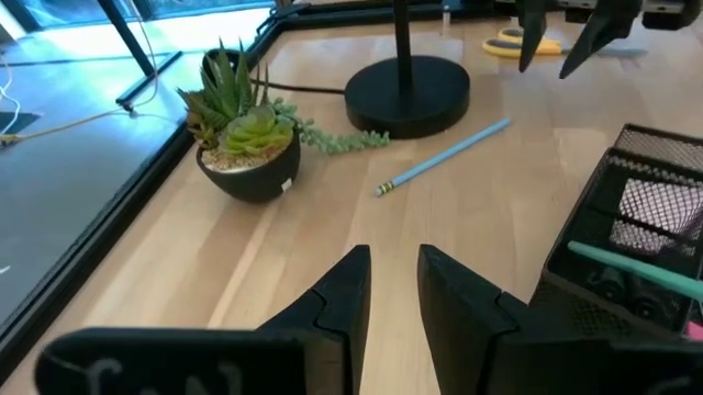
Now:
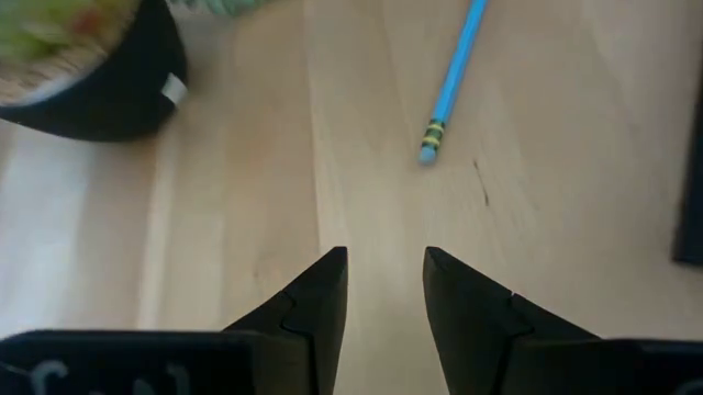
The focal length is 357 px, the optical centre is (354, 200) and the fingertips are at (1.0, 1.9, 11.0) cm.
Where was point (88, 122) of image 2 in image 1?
[242, 188]
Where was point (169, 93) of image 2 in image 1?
[283, 186]
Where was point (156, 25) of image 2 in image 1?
[293, 154]
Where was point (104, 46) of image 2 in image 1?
[268, 158]
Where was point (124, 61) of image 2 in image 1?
[273, 167]
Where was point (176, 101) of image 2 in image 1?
[284, 190]
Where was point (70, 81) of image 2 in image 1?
[248, 169]
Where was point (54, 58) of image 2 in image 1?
[246, 158]
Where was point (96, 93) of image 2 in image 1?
[254, 177]
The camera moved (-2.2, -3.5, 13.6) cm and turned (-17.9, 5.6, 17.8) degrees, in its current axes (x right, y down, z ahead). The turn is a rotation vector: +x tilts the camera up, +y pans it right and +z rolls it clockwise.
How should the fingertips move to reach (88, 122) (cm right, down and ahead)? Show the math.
In image 1: (242, 188)
Lens distortion: small
Corrected for the turn = (242, 188) rotated by (17.9, -5.6, -17.8) degrees = (180, 115)
Parallax in x = 180 - 88 = 92 px
Pixels from centre = 180 - 354 = -174 px
Depth = (focal length * move right - pixels from centre * move ahead) / parallax = (357 * (-2.2) - (-174) * 13.6) / 92 = (-785.4 - (-2366.4)) / 92 = 1581 / 92 = 17.2 cm
Right of the camera: about -13.0 cm
Down from the camera: about -3.8 cm
From the fingertips = (right, down, depth) - fingertips = (-13.0, -3.8, 17.2) - (1.0, 1.9, 11.0) = (-14.0, -5.7, 6.2) cm
If I closed now, would that point be between the fingertips? no
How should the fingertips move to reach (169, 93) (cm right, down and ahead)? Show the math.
In image 1: (283, 186)
Lens distortion: small
Corrected for the turn = (283, 186) rotated by (17.9, -5.6, -17.8) degrees = (222, 100)
Parallax in x = 222 - 169 = 53 px
Pixels from centre = 222 - 354 = -132 px
Depth = (focal length * move right - pixels from centre * move ahead) / parallax = (357 * (-2.2) - (-132) * 13.6) / 53 = (-785.4 - (-1795.2)) / 53 = 1009.8 / 53 = 19.1 cm
Right of the camera: about -10.0 cm
Down from the camera: about -5.8 cm
From the fingertips = (right, down, depth) - fingertips = (-10.0, -5.8, 19.1) - (1.0, 1.9, 11.0) = (-11.0, -7.7, 8.1) cm
If I closed now, would that point be between the fingertips? no
